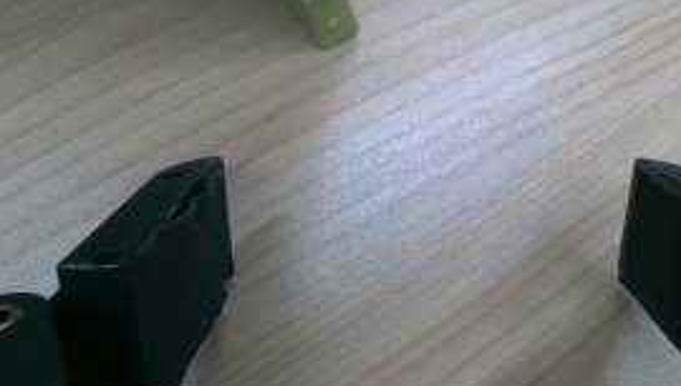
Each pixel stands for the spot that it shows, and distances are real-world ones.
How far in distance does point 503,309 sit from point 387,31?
7.0 cm

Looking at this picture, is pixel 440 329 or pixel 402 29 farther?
pixel 402 29

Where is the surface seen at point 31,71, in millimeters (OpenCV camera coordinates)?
(-70, -28, 127)

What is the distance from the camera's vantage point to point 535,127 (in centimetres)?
11.8

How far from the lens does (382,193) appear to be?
112mm

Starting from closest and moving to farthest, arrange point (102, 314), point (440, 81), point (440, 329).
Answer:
point (102, 314), point (440, 329), point (440, 81)

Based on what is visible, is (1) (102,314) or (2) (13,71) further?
(2) (13,71)

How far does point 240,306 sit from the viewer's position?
10.3 centimetres

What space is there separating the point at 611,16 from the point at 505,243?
70 millimetres

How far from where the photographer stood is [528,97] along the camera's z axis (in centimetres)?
12.2

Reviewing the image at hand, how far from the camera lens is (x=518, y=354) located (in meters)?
0.098

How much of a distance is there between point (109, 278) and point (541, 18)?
0.377ft

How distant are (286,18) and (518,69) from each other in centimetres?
5.7

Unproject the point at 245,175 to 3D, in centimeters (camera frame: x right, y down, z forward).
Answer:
(-1.9, -0.4, 11.4)

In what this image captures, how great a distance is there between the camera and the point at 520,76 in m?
0.124

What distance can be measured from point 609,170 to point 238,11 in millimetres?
94

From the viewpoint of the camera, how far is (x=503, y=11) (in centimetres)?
13.3

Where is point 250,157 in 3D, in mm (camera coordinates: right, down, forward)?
(-19, -8, 116)

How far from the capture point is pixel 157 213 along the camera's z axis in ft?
0.246

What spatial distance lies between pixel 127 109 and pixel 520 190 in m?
0.086

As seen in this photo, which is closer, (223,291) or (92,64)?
(223,291)

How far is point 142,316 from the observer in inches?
2.63

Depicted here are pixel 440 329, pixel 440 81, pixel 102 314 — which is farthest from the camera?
pixel 440 81
